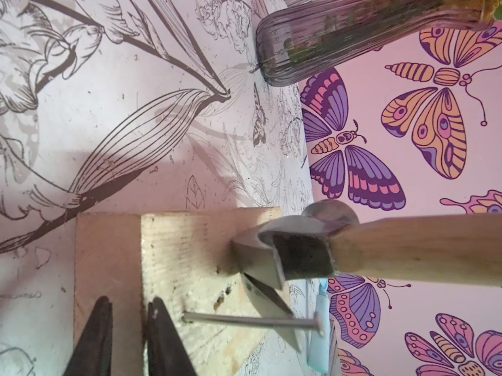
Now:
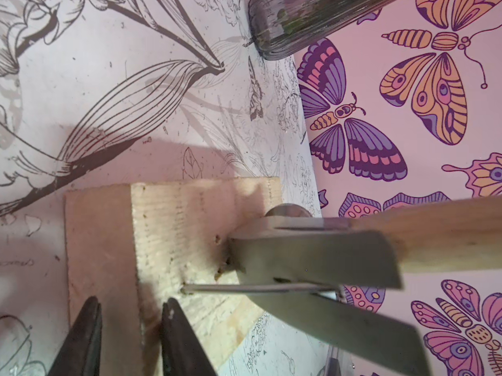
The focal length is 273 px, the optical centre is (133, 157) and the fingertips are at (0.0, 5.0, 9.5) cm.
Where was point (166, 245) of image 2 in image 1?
[170, 274]
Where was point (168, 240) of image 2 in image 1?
[173, 269]
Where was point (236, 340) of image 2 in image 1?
[231, 370]
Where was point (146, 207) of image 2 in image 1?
[153, 237]
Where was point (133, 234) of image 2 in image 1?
[140, 263]
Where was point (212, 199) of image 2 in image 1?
[215, 230]
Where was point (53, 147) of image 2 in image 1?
[65, 179]
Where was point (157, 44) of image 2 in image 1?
[167, 74]
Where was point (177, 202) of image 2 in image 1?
[182, 233]
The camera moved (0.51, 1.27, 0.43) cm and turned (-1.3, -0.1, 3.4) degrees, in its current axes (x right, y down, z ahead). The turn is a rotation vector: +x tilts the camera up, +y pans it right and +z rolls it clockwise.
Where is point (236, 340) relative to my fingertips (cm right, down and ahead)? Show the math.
In image 1: (231, 370)
Lens distortion: small, but non-square pixels can throw off triangulation
Depth ≈ 13.7 cm
Right of the camera ≈ 5.2 cm
Down from the camera ≈ 8.6 cm
From the fingertips = (right, down, depth) - fingertips = (5.2, 8.6, 13.7) - (0.0, 5.0, 9.5) = (5.2, 3.6, 4.2) cm
Is that point where the fingertips would close? no
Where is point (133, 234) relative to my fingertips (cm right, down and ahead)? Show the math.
In image 1: (140, 263)
Lens distortion: small, but non-square pixels can throw off triangulation
Depth ≈ 9.3 cm
Right of the camera = (x - centre x) * depth / focal length = (133 - 133) * 9.3 / 273 = 0.0 cm
Down from the camera = (y - centre y) * depth / focal length = (234 - 157) * 9.3 / 273 = 2.6 cm
From the fingertips = (right, down, depth) - fingertips = (0.0, 2.6, 9.3) - (0.0, 5.0, 9.5) = (0.0, -2.4, -0.2) cm
Is that point where the fingertips would close? no
